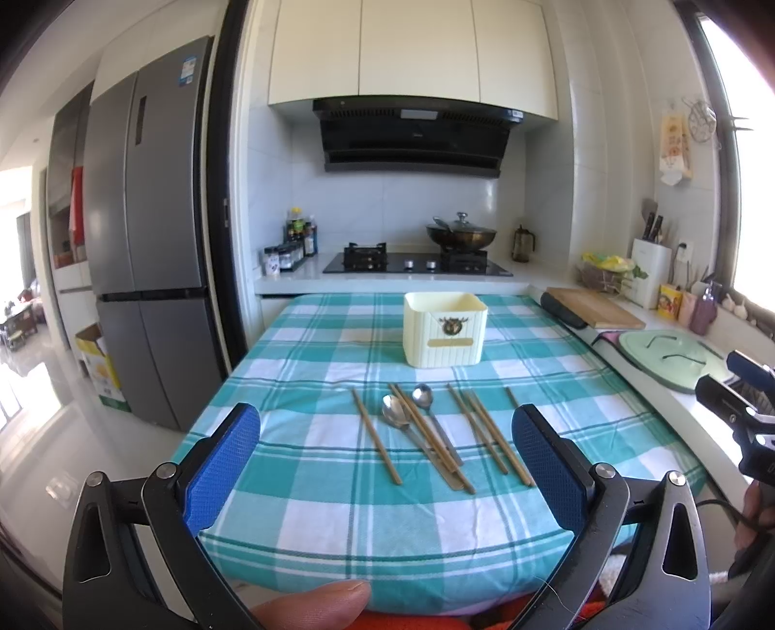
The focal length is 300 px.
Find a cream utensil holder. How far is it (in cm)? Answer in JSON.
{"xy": [445, 326], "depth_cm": 57.1}
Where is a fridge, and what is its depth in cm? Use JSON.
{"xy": [181, 338], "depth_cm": 104.3}
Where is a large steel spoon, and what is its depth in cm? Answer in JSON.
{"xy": [421, 394], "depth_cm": 49.7}
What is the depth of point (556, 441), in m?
0.079
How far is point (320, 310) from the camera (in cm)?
90.2
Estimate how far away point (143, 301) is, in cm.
98.5
